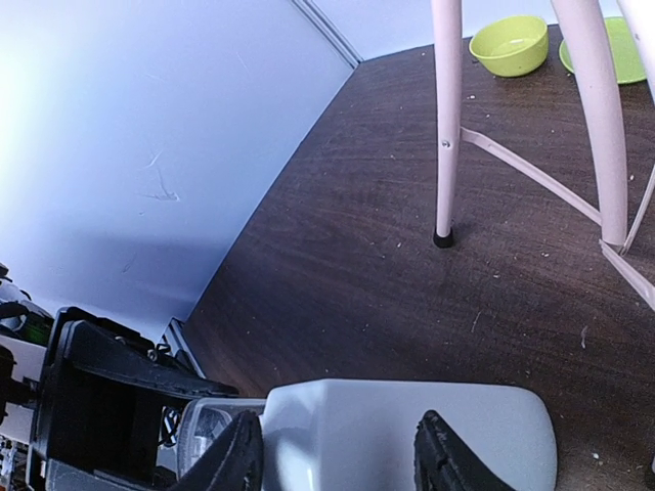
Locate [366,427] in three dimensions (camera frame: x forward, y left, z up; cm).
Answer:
(9.5, -1.0, -5.6)

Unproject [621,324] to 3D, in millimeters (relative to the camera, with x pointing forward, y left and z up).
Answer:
(186, -210, -59)

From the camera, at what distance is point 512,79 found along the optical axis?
384mm

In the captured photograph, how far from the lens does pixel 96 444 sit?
0.116 metres

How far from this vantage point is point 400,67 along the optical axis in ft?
1.948

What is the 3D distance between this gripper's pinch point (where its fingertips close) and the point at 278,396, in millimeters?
21

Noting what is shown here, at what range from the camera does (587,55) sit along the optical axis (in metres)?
0.094

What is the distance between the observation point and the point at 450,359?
269 mm

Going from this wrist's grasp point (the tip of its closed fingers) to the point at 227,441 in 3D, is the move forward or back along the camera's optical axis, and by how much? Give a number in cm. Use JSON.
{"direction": "back", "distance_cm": 1.9}

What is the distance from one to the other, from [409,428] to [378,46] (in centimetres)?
77.9

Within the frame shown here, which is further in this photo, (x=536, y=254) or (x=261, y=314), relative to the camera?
(x=261, y=314)

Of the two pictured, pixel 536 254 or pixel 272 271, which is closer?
pixel 536 254

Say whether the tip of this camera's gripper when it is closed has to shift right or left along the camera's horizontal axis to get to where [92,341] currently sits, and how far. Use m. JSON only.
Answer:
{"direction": "left", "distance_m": 0.104}

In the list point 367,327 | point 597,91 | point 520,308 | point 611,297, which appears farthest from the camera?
point 367,327

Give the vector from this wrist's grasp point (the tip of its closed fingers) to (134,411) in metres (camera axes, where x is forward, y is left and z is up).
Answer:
(0.051, 0.103, -0.032)

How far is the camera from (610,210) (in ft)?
0.525

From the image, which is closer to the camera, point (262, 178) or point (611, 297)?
point (611, 297)

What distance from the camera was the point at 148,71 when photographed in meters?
0.527

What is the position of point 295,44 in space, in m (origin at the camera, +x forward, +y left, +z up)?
(0.686, 0.083, 0.443)

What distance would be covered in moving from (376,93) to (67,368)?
0.616m

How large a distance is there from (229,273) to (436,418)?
552 mm

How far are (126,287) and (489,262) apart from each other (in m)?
0.624

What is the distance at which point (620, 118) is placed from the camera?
0.111 m

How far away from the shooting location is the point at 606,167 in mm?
136

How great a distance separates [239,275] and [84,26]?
548mm

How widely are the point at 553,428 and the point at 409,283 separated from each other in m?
0.193

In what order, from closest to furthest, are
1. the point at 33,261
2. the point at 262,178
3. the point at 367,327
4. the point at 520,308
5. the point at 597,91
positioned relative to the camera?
the point at 597,91 → the point at 520,308 → the point at 367,327 → the point at 33,261 → the point at 262,178
